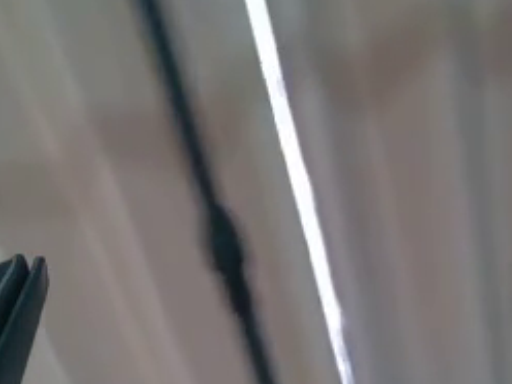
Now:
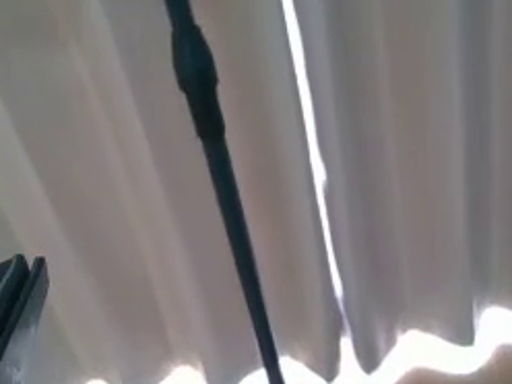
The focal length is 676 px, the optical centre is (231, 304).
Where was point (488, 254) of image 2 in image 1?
out of view
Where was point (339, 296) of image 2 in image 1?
out of view
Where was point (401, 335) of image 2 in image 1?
out of view
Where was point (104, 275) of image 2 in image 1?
out of view
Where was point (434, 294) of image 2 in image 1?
out of view
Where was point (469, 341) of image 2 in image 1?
out of view
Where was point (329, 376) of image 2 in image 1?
out of view
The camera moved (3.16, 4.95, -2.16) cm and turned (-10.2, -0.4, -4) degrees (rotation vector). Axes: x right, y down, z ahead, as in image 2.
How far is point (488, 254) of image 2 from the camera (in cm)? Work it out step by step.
Same point in image 1: out of view, so can't triangulate
Depth: about 109.7 cm
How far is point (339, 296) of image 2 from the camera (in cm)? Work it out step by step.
Same point in image 1: out of view, so can't triangulate
Depth: about 113.2 cm
